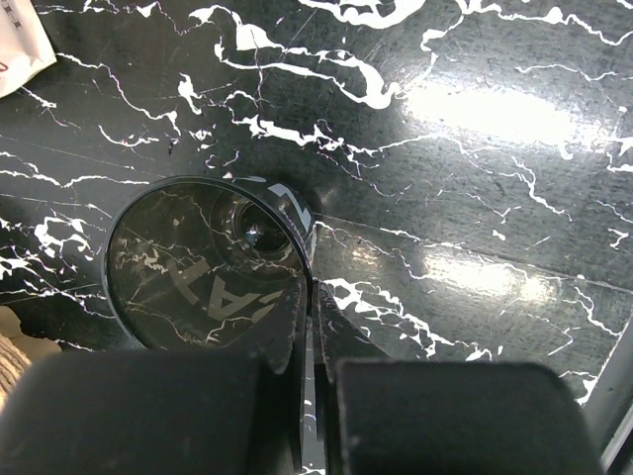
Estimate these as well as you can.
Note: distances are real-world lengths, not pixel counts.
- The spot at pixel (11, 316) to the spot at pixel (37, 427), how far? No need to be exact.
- 0.34 metres
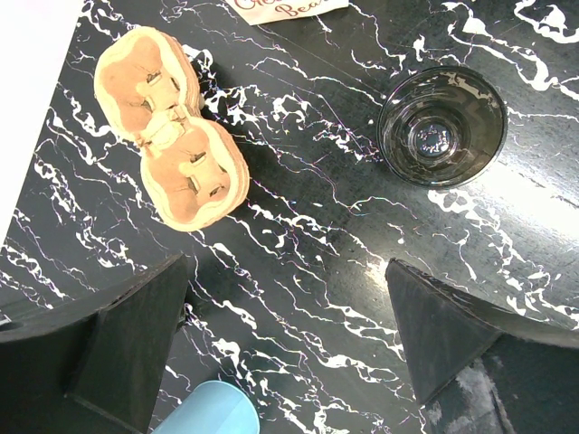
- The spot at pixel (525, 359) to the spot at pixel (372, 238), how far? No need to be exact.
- 0.31 metres
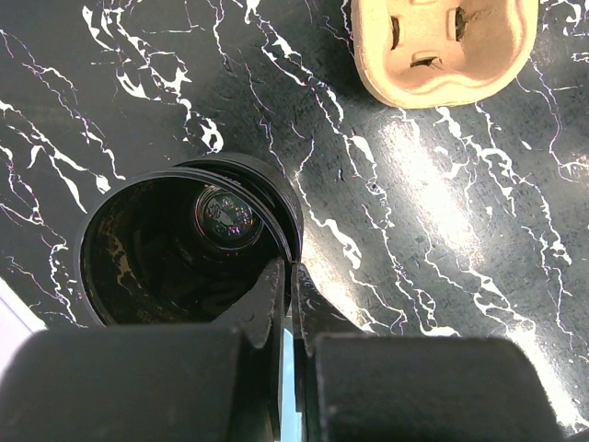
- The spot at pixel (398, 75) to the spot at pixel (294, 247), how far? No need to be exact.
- 0.16 metres
